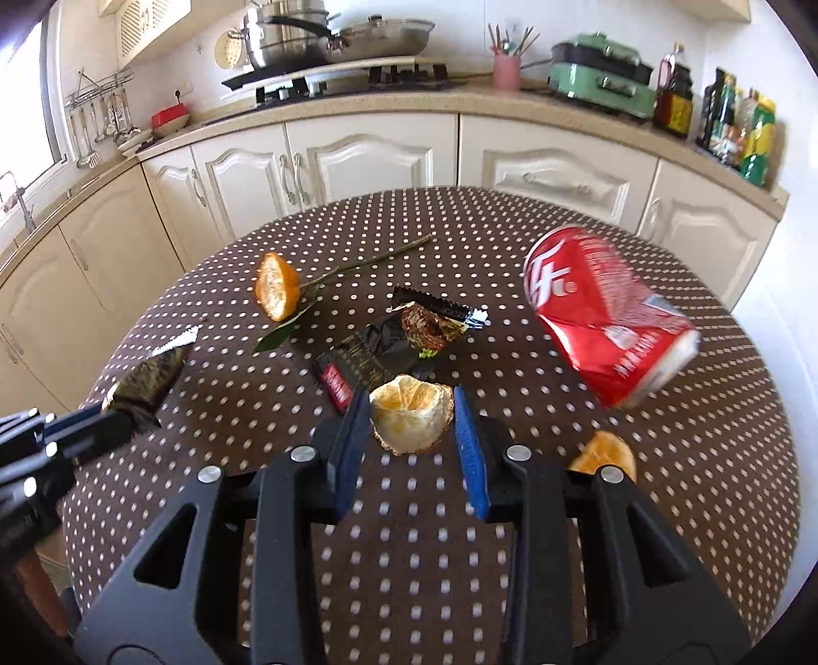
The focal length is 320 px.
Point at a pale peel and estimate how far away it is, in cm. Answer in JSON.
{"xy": [412, 417], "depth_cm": 11.0}
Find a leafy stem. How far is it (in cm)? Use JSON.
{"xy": [369, 261], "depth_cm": 23.4}
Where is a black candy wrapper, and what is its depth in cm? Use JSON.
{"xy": [394, 343], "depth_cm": 16.0}
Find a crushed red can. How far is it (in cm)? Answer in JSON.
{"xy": [604, 317], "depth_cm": 13.5}
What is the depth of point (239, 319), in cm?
19.9
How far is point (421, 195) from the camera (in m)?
0.317
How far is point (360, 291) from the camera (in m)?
0.212
